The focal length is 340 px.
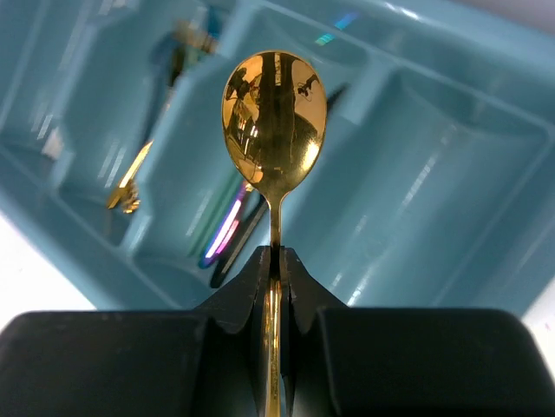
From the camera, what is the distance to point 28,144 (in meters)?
0.401

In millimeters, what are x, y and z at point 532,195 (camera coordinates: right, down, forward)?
(153, -7, 200)

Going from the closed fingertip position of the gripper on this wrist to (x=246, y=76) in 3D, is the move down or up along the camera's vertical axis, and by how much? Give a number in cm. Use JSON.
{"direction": "up", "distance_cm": 6.5}

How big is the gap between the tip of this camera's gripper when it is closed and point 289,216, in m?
0.081

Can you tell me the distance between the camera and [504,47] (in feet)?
0.569

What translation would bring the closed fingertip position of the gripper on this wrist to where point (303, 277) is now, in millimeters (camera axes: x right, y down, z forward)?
(9, 1, -45)

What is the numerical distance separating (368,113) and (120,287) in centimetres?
23.6

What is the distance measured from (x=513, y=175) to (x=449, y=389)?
24.4cm

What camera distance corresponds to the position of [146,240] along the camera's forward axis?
1.013ft

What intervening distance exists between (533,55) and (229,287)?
186 mm

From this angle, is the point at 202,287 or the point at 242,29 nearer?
the point at 242,29

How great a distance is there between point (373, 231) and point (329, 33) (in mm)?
154

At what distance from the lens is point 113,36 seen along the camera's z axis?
0.310 metres

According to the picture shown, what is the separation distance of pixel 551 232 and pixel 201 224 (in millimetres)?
262

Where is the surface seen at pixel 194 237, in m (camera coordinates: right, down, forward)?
(-0.077, 0.029, 0.330)

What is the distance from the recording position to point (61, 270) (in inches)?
11.23

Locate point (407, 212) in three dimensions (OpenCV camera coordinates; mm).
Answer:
(101, 4, 261)

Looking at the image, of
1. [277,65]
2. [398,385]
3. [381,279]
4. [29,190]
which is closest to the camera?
[398,385]

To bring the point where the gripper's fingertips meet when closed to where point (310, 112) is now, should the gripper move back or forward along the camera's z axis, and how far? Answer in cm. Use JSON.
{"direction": "back", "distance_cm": 3.1}

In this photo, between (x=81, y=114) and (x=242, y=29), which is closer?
(x=242, y=29)

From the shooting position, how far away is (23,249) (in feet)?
1.467

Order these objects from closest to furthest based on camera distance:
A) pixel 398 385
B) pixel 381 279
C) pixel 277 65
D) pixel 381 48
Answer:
pixel 398 385 < pixel 277 65 < pixel 381 48 < pixel 381 279

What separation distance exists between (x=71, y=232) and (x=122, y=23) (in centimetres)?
19.7

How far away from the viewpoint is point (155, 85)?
349 mm

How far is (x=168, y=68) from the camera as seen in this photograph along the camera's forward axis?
0.342 metres

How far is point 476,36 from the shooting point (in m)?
0.179

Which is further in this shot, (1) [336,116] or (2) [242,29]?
(2) [242,29]
